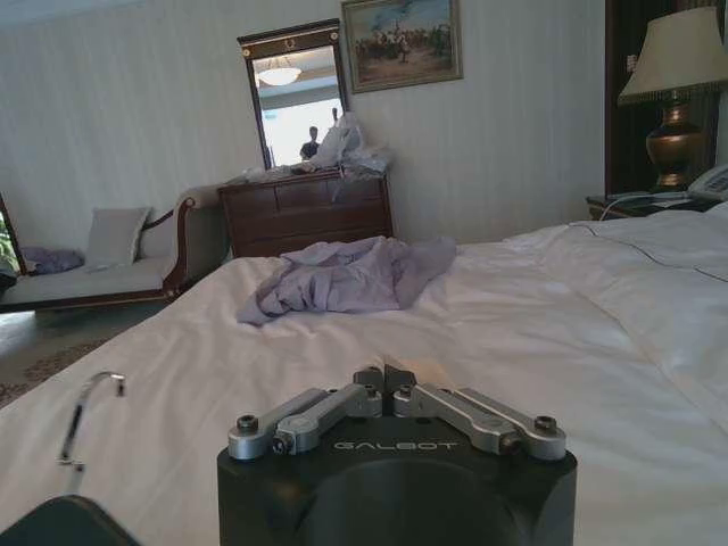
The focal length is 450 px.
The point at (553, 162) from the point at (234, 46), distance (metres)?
2.373 m.
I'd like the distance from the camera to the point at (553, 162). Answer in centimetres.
310.8 cm.
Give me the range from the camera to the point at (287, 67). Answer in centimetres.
309.5 cm.
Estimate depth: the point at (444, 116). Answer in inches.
122.4 in.
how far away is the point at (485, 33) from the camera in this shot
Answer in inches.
116.0 in.
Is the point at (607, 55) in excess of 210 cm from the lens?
Yes.
